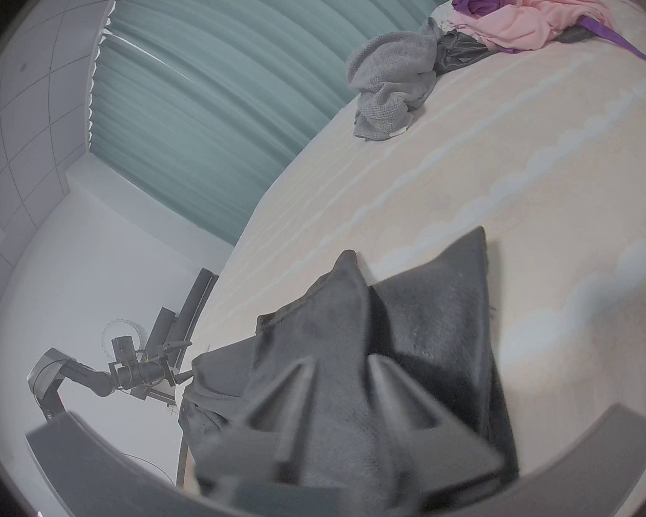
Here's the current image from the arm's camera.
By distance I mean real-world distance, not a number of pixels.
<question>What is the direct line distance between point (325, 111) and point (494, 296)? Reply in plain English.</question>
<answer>The actual distance between point (325, 111) and point (494, 296) is close to 1.48 metres.</answer>
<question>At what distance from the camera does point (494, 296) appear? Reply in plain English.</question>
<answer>Measured from the camera, point (494, 296) is 0.07 metres away.</answer>
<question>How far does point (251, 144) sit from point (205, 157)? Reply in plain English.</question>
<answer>Measured point to point, point (205, 157) and point (251, 144) are 0.51 metres apart.</answer>
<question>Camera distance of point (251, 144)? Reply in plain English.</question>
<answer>Along the camera's viewing axis, point (251, 144) is 1.42 metres out.</answer>
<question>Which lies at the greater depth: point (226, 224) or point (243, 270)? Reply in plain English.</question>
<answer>As for point (226, 224) and point (243, 270), the farther away is point (226, 224).</answer>
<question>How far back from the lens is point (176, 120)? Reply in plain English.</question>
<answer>The depth of point (176, 120) is 1.25 metres.</answer>
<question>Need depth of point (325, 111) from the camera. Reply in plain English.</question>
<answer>The depth of point (325, 111) is 1.15 metres.</answer>
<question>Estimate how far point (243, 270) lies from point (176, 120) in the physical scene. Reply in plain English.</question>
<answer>The segment joining point (176, 120) and point (243, 270) has a length of 1.75 metres.</answer>
